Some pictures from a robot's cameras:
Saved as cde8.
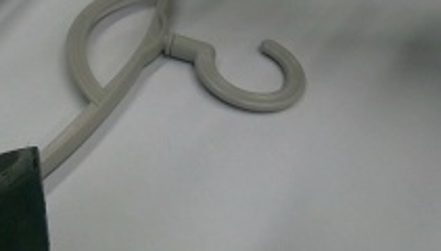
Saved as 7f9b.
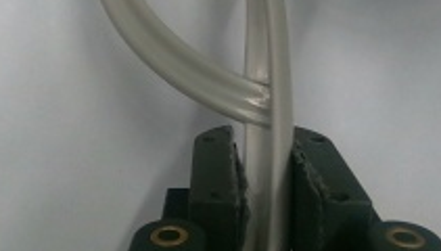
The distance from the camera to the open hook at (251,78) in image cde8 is 27 centimetres.
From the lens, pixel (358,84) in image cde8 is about 28 centimetres away.
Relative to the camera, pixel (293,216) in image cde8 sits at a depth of 21 centimetres.
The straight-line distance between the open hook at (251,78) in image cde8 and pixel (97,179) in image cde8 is 11 centimetres.
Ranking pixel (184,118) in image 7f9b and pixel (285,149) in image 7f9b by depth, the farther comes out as pixel (184,118) in image 7f9b.
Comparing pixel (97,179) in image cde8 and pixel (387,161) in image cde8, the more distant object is pixel (387,161) in image cde8.
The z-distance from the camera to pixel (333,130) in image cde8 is 25 centimetres.
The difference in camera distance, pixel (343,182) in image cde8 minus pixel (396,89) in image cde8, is -6 centimetres.
